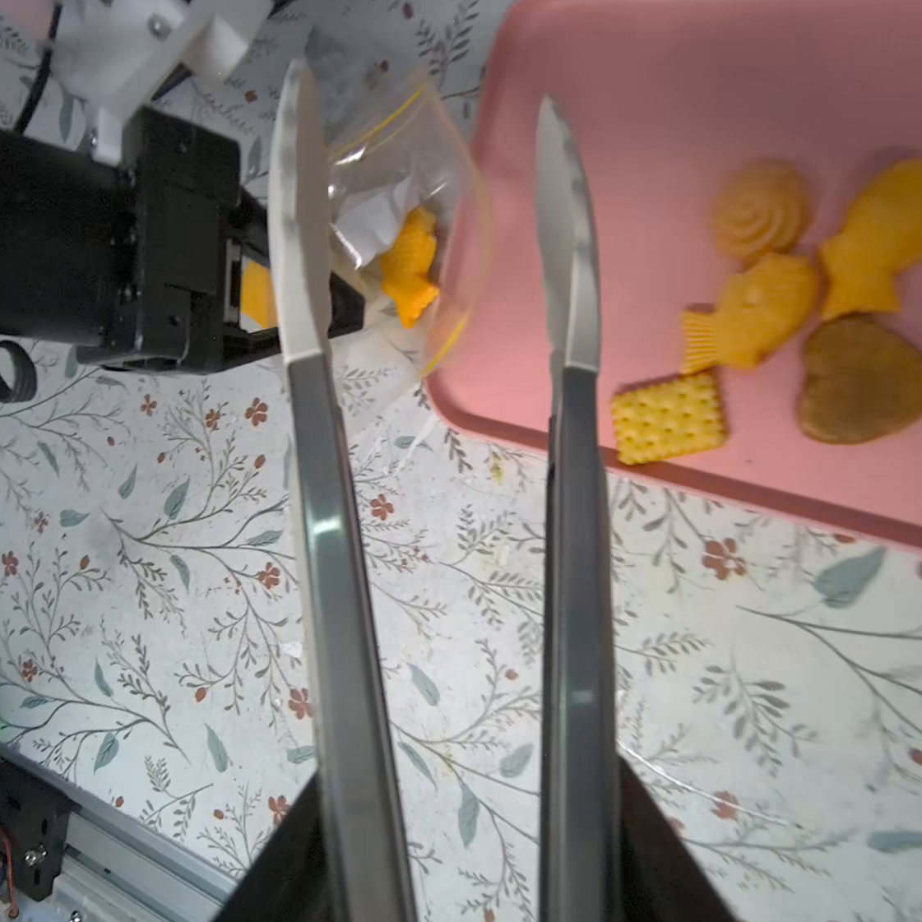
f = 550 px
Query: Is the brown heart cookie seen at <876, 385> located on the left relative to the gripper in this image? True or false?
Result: false
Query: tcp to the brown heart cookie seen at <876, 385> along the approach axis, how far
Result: Roughly 6.0in.
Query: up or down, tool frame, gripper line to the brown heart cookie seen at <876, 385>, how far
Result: The brown heart cookie seen at <876, 385> is 0.7in up.
